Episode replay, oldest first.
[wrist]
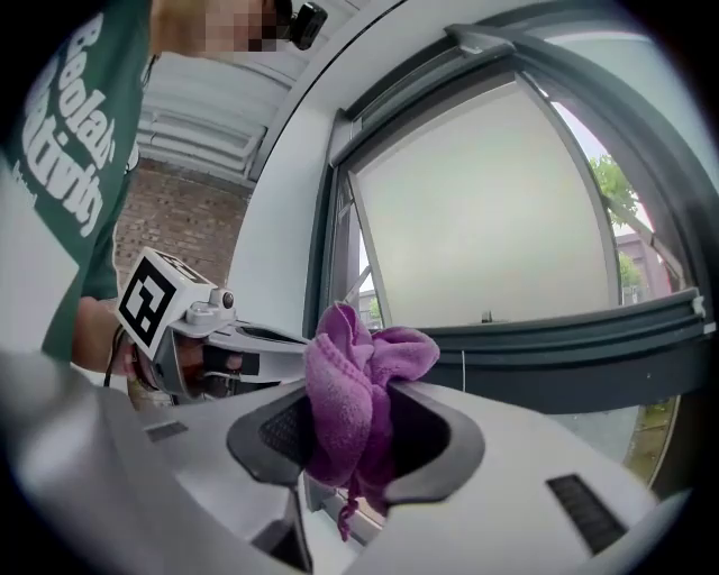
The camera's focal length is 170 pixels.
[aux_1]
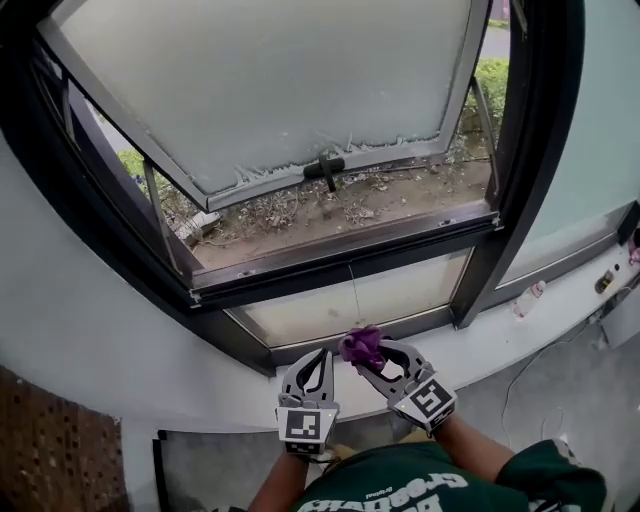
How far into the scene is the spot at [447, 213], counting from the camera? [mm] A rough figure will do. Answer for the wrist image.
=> 460
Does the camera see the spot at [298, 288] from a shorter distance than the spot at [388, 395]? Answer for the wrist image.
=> nope
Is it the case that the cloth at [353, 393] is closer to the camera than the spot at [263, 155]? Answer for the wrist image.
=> yep
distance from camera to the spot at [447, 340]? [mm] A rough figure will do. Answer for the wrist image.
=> 240
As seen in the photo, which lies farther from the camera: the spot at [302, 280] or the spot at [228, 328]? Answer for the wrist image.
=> spot at [302, 280]
